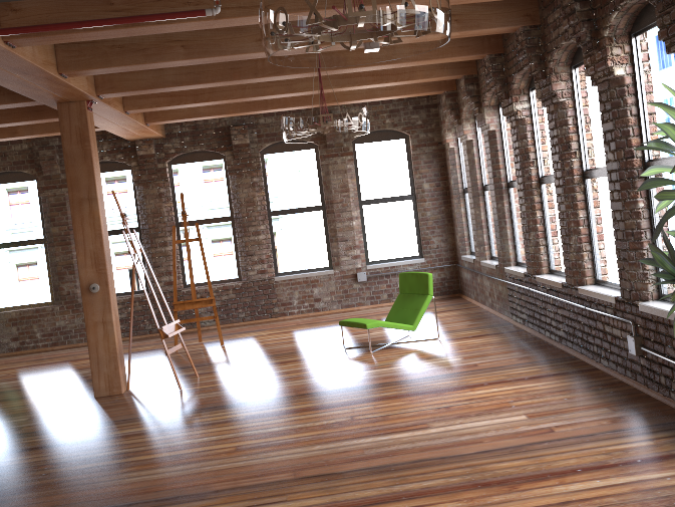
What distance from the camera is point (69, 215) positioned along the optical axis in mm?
14181

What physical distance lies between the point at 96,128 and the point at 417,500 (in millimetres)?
8730

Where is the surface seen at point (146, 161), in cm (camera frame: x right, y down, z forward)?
(-297, -145, 1404)

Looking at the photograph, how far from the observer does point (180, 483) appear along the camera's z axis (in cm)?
593

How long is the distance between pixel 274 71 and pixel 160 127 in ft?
15.7

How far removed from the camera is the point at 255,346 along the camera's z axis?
11.7 metres

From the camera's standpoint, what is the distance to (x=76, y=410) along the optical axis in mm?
8948

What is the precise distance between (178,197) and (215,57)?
6663 millimetres

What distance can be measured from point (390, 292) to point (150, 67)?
7202mm

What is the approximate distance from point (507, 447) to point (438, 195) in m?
8.95

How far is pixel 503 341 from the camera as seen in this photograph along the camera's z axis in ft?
31.7

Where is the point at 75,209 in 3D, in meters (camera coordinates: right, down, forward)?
(-2.71, -0.46, 9.38)

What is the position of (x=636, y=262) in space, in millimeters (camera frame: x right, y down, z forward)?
(2268, 70, 6626)

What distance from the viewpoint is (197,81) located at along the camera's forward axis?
30.7ft

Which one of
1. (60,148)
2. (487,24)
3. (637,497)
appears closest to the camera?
(637,497)

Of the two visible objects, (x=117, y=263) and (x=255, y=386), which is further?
(x=117, y=263)

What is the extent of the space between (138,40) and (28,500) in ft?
13.0

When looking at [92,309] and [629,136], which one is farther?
[92,309]

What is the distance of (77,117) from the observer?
9333mm

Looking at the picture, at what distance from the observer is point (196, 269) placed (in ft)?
47.4

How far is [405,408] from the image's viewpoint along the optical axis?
7.18 m

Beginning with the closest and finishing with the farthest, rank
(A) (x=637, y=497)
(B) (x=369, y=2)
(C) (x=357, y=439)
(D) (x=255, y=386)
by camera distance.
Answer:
1. (B) (x=369, y=2)
2. (A) (x=637, y=497)
3. (C) (x=357, y=439)
4. (D) (x=255, y=386)

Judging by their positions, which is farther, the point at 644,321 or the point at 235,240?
the point at 235,240
